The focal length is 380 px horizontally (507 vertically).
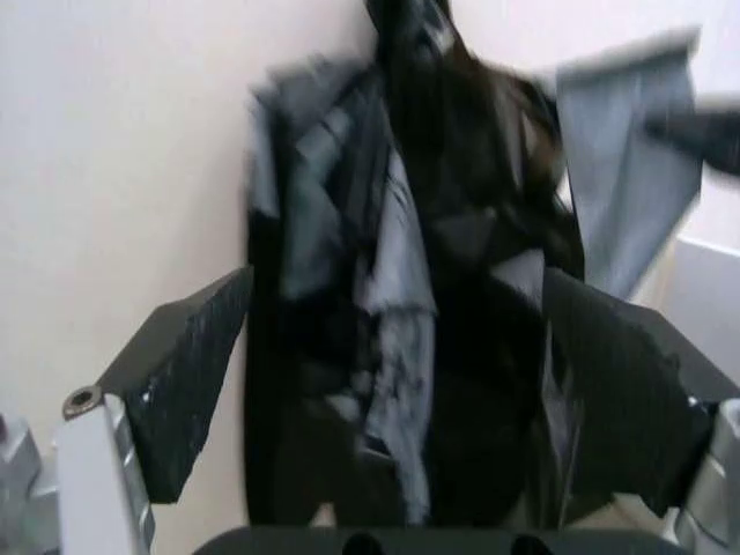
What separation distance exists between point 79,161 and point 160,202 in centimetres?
5.6

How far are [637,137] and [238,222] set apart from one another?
291 mm

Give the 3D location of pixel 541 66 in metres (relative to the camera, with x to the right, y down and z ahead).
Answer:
(0.203, -0.192, 0.441)

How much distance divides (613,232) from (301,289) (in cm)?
20.1

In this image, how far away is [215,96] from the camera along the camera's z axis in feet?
0.988

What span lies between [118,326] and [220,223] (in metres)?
0.104

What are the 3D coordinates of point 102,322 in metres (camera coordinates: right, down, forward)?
(-0.220, 0.025, 0.301)

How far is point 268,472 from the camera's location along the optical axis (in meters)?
0.332

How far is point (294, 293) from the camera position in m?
0.285

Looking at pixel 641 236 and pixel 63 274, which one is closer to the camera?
pixel 641 236

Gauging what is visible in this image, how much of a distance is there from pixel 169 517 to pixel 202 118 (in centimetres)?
29.0

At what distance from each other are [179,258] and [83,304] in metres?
0.075

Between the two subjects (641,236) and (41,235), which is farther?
(41,235)

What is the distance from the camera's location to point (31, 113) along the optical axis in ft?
0.834

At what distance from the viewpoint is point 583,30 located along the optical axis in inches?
18.05

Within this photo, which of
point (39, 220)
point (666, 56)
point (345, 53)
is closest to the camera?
point (666, 56)

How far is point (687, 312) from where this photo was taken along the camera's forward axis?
0.620 meters

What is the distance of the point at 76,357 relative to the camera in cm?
29.8

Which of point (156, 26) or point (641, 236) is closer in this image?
point (641, 236)

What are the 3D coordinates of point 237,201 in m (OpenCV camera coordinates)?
(-0.118, -0.053, 0.328)

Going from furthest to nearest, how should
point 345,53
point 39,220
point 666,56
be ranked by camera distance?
point 345,53 → point 39,220 → point 666,56

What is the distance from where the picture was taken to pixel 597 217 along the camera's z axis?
0.565ft

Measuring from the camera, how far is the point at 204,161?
30.8 cm
